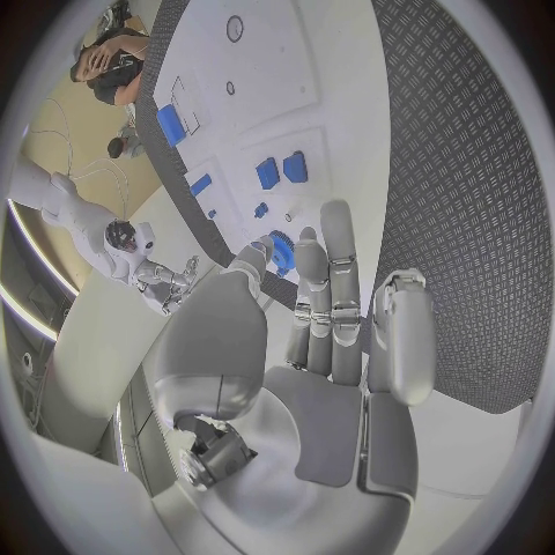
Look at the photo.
So how far away from us is the point at (293, 170) in this picture?
a. 4.8 inches b. 2.4 inches
a
From where the camera sits, does the gear at (281, 253) lie nearer than the point at (387, 147)?
a. No b. Yes
a
The point at (380, 174) — depth?
a. 1.4 inches b. 3.8 inches c. 2.3 inches
b
